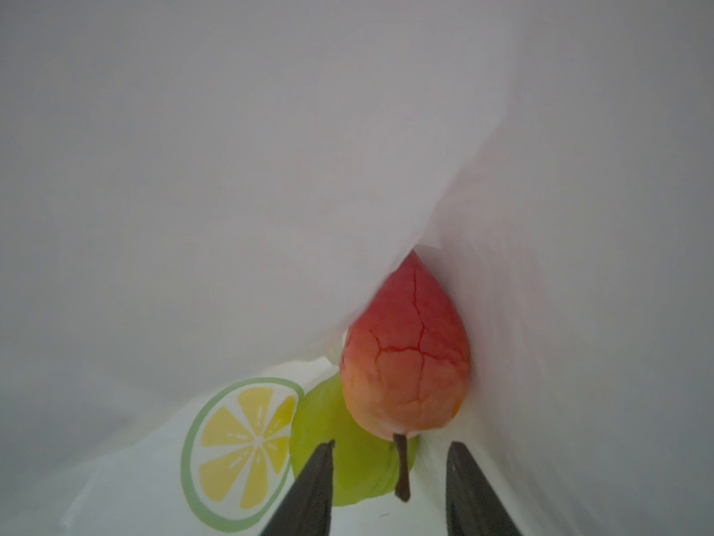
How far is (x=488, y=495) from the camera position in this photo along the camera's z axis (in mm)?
66

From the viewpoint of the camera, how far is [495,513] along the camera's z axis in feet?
0.207

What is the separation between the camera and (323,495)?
7.5cm

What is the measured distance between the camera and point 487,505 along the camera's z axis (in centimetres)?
6.5

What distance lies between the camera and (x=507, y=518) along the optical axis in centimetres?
6.2
